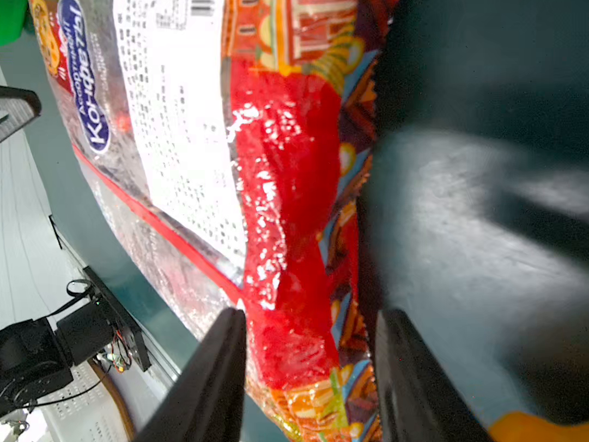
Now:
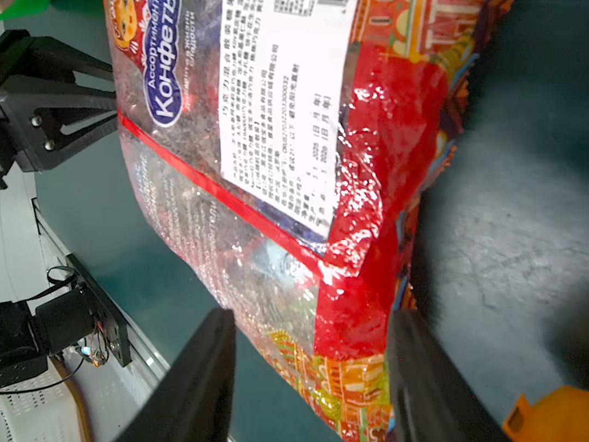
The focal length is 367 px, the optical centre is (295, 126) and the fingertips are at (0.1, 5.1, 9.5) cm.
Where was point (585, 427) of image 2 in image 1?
out of view
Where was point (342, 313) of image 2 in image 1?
[275, 345]
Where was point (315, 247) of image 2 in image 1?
[236, 277]
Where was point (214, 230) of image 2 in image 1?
[157, 257]
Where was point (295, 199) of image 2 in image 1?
[213, 227]
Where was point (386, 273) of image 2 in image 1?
[315, 298]
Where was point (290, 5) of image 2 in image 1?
[168, 19]
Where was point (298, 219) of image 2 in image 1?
[218, 248]
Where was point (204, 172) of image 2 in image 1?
[138, 199]
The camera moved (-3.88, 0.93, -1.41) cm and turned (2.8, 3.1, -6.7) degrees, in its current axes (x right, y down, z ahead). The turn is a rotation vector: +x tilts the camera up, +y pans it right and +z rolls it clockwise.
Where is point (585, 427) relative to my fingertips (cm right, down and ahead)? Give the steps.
In image 1: out of view, so can't triangulate
Estimated depth ≈ 10.1 cm
Right of the camera ≈ 8.0 cm
Down from the camera ≈ 7.8 cm
Offset = (right, down, depth) - fingertips = (8.0, 7.8, 10.1) - (0.1, 5.1, 9.5) = (7.9, 2.7, 0.6) cm
Between the fingers? no
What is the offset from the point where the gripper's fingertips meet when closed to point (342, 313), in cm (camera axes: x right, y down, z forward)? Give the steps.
In image 1: (275, 345)
Lens distortion: small
Corrected for the turn = (275, 345) rotated by (-2.8, -3.1, 6.7) degrees = (227, 366)
Parallax in x = 227 - 342 = -115 px
Pixels from centre = 227 - 295 = -68 px
Depth = (focal length * move right - pixels from centre * move ahead) / parallax = (367 * (-3.88) - (-68) * (-1.41)) / (-115) = (-1423.96 - 95.88) / (-115) = -1519.84 / (-115) = 13.2 cm
Right of the camera ≈ 1.7 cm
Down from the camera ≈ 6.3 cm
Offset = (right, down, depth) - fingertips = (1.7, 6.3, 13.2) - (0.1, 5.1, 9.5) = (1.6, 1.2, 3.7) cm
Between the fingers? no
